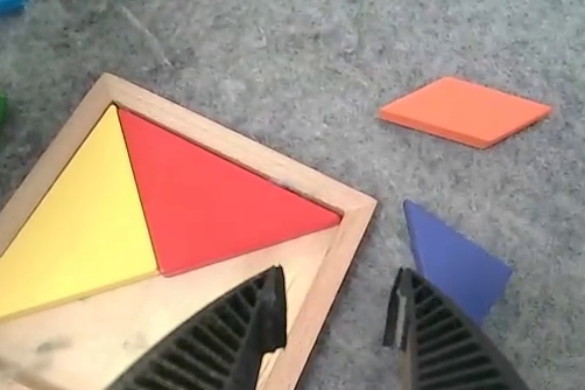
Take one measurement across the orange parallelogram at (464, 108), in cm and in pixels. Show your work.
True size ~ 2.8 cm
Opposite edges: (455, 142), (472, 83)
Apparent size = sqrt((472 - 455)**2 + (142 - 83)**2) = 61 px
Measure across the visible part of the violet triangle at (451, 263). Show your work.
True size ~ 4.1 cm
Opposite edges: (408, 231), (498, 298)
Apparent size = sqrt((498 - 408)**2 + (298 - 231)**2) = 112 px
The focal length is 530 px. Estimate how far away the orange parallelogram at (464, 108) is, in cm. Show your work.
Distance = focal length * true size / apparent size = 530 * 2.8 / 61 = 24.3 cm
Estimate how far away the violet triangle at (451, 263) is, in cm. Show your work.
Distance = focal length * true size / apparent size = 530 * 4.1 / 112 = 19.4 cm
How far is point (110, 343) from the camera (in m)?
0.190
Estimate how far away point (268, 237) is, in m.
0.199
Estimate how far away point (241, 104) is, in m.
0.227
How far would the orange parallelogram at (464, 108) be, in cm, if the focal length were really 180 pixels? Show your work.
Distance = focal length * true size / apparent size = 180 * 2.8 / 61 = 8.3 cm
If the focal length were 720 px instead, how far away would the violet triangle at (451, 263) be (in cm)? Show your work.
Distance = focal length * true size / apparent size = 720 * 4.1 / 112 = 26.4 cm
